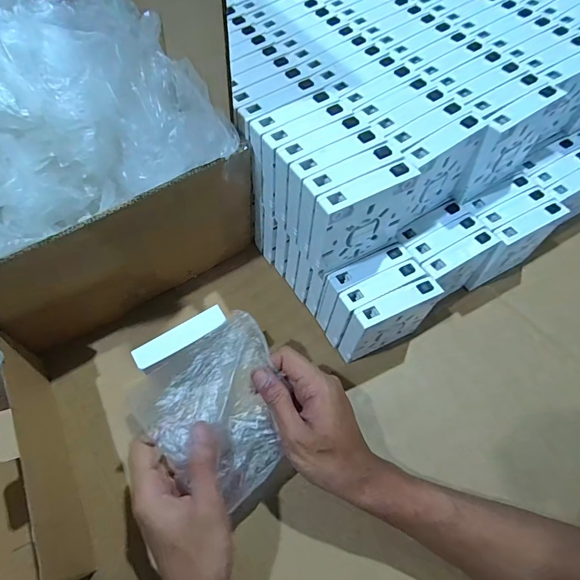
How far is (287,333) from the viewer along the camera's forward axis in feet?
1.415

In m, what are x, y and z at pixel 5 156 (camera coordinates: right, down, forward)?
(-0.263, -0.123, 0.337)

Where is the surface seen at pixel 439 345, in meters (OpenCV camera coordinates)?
(0.156, 0.061, 0.437)

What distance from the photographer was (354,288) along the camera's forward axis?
0.370 m

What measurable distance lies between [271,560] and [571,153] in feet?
1.706

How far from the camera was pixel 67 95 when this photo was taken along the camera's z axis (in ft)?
1.114

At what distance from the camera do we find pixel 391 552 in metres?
0.331

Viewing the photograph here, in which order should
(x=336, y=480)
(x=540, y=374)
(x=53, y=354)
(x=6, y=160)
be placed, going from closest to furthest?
(x=336, y=480) → (x=6, y=160) → (x=53, y=354) → (x=540, y=374)

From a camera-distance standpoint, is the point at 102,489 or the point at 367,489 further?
the point at 102,489

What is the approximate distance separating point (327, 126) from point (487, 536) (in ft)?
1.121

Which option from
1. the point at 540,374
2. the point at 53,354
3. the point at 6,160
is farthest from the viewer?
the point at 540,374

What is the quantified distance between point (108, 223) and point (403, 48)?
1.112 ft

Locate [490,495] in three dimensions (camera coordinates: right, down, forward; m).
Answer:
(0.176, 0.186, 0.365)

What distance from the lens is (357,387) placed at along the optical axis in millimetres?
410

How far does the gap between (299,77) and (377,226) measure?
0.163m

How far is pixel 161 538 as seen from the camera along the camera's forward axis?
10.16 inches

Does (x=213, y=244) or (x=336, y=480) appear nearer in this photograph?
(x=336, y=480)

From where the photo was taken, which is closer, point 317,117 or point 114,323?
point 317,117

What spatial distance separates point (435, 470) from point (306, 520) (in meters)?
0.131

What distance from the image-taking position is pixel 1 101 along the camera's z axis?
1.101 feet

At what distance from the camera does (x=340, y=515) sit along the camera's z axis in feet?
1.129

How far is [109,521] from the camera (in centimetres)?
33.0

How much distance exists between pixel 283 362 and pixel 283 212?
0.485 ft
